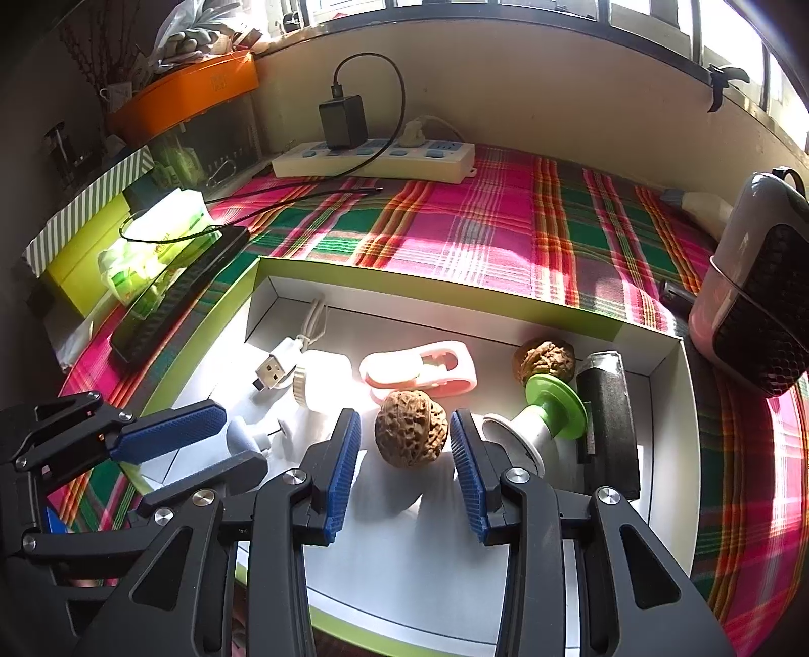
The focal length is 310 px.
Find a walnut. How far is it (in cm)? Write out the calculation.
Position in the image: (411, 425)
Edge pixels: (410, 391), (412, 466)
Size in pixels = √((412 − 410)² + (466 − 391)²) = 75 px
Real size ≈ 2.9 cm
Depth = focal length × real size ÷ size in pixels = 310 × 2.9 ÷ 75 = 12.0 cm
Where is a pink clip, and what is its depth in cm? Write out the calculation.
Position in the image: (389, 370)
Edge pixels: (366, 383), (473, 364)
Size in pixels = √((473 − 366)² + (383 − 364)²) = 109 px
Real size ≈ 4.6 cm
Depth = focal length × real size ÷ size in pixels = 310 × 4.6 ÷ 109 = 13.1 cm
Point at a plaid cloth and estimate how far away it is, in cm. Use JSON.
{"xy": [535, 227], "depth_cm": 22.8}
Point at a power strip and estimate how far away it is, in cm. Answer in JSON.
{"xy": [436, 160], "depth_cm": 27.2}
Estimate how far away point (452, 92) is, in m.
0.313
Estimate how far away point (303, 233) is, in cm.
24.8
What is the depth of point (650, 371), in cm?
12.7
